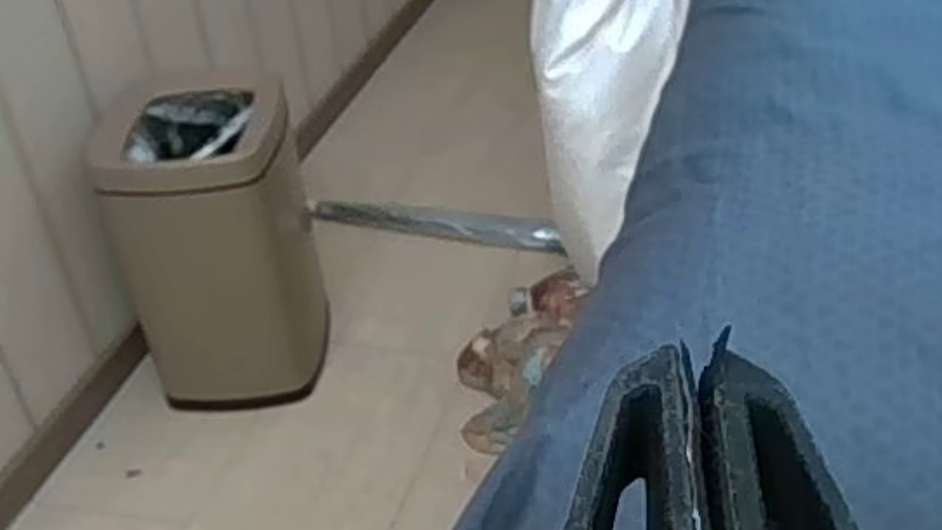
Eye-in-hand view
Operator: Point to a tan bin, then give the depth in centimetres.
Robot: (x=211, y=244), 96cm
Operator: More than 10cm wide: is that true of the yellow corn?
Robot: I don't see the yellow corn anywhere in the frame.
